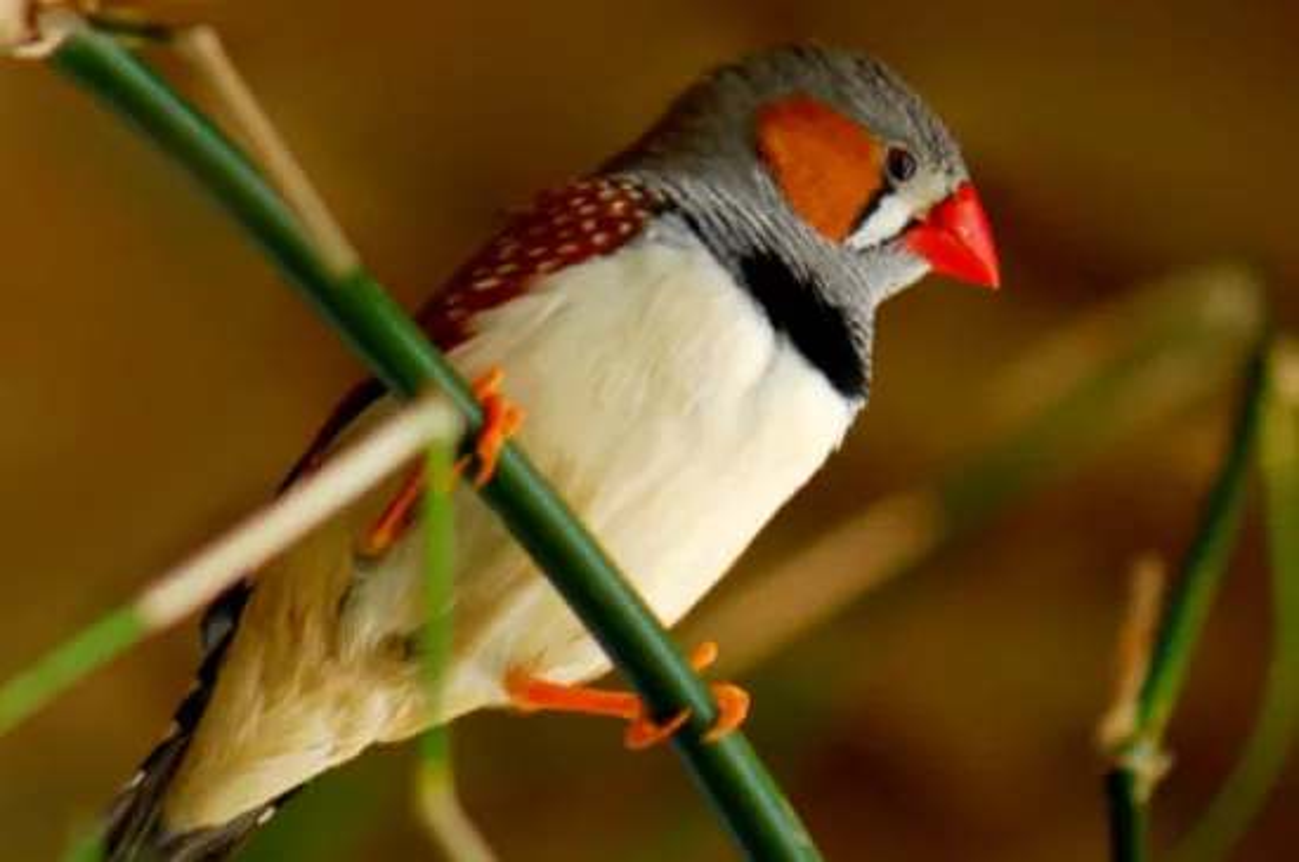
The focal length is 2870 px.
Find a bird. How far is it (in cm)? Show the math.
Position in the image: (622, 419)
Edge pixels: (112, 858), (919, 100)
Size in the image = sqrt((919 - 112)^2 + (858 - 100)^2) = 1107 px
Actual size ≈ 9.4 cm
Depth = focal length * actual size / size in the image = 2870 * 9.4 / 1107 = 24.4 cm
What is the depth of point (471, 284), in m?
0.245
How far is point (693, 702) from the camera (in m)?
0.188
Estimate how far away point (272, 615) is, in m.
0.245
